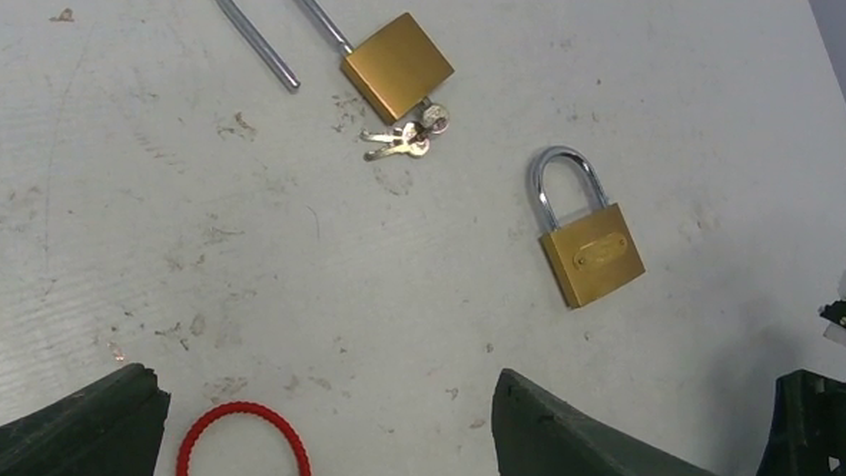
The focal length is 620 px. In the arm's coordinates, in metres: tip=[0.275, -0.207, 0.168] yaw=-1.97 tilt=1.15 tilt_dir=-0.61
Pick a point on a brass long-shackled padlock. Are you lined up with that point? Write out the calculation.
Brass long-shackled padlock: pixel (394, 68)
Where the gripper would land, going straight down: (192, 408)
Gap right in the image: about 0.098 m
Gap up in the image: about 0.192 m
Image right, in the arm's axes = (cos(yaw), sin(yaw)) = (cos(-1.97), sin(-1.97)) = (-0.389, -0.921)
Image up, in the arm's axes = (-sin(yaw), cos(yaw)) = (0.921, -0.389)
Move = gap right * image right + gap up * image up = 0.098 * (-0.389, -0.921) + 0.192 * (0.921, -0.389) = (0.139, -0.165) m
Target = tip + move = (0.275, -0.207) + (0.139, -0.165) = (0.414, -0.372) m
Distance to move = sqrt(0.139^2 + (-0.165)^2) = 0.216 m
Lined up (within 0.02 m)? 0.216 >= 0.02, so no
